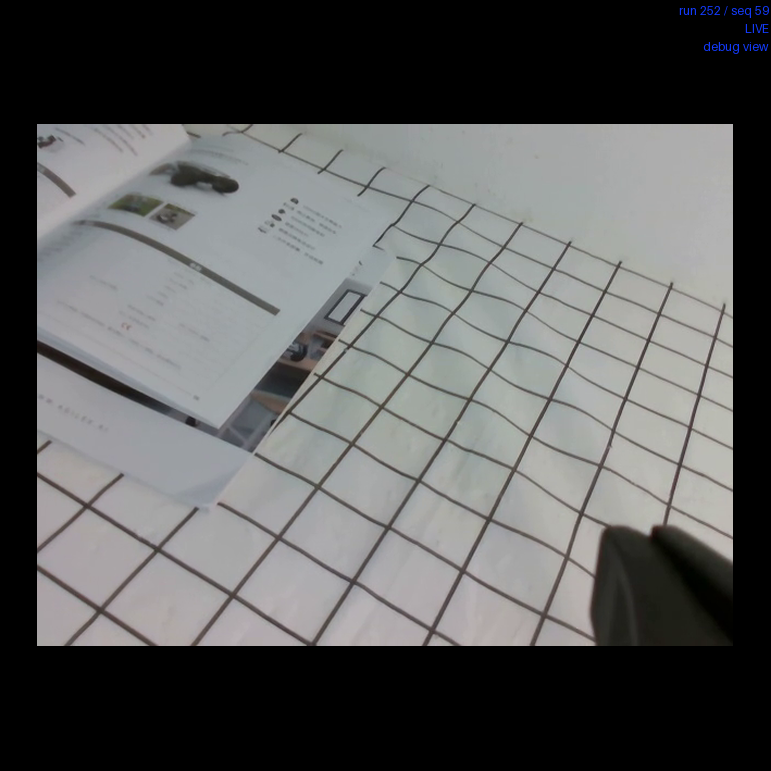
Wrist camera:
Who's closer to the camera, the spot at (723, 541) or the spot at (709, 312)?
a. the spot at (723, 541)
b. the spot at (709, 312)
a
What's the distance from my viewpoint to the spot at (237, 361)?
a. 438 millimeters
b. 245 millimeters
a
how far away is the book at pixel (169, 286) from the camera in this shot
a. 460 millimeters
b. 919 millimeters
a
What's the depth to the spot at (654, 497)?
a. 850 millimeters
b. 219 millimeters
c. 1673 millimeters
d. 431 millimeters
d
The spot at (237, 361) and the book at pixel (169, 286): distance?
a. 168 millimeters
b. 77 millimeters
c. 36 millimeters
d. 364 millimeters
b
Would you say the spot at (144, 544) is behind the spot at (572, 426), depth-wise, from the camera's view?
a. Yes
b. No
b
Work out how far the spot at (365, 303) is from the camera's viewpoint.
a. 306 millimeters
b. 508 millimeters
b
